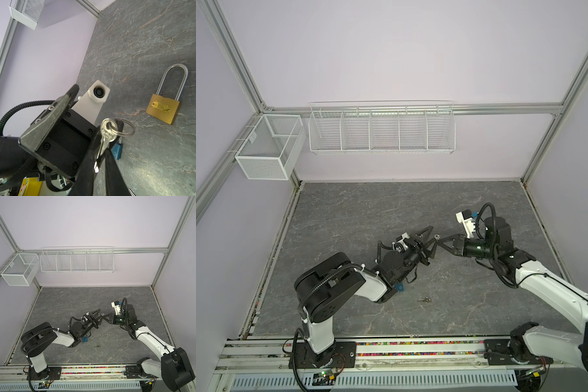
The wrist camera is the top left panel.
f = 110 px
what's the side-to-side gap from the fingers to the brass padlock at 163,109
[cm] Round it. 13cm right
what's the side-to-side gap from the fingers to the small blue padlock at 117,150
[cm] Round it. 5cm right
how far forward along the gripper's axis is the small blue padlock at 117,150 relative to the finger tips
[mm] Approx. 136mm
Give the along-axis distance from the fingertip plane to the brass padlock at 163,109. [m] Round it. Approx. 0.13m
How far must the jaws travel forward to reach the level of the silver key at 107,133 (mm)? Approx. 9mm
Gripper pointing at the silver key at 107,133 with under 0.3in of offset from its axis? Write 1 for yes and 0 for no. 0
